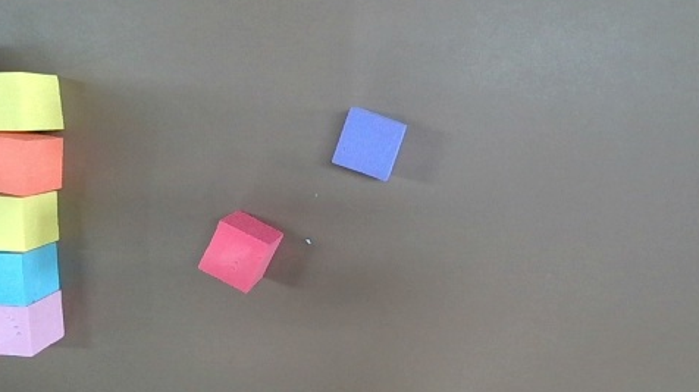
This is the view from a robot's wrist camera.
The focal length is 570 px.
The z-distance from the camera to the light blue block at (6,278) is 24 inches.
